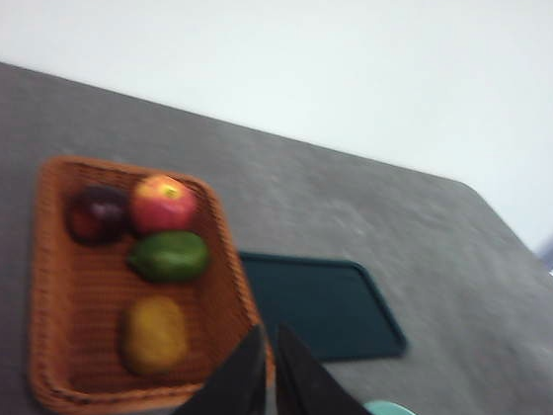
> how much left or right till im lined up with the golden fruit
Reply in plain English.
The left/right displacement of the golden fruit relative to the tool tip is 100 mm left.
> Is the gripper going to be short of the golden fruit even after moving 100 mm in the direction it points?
yes
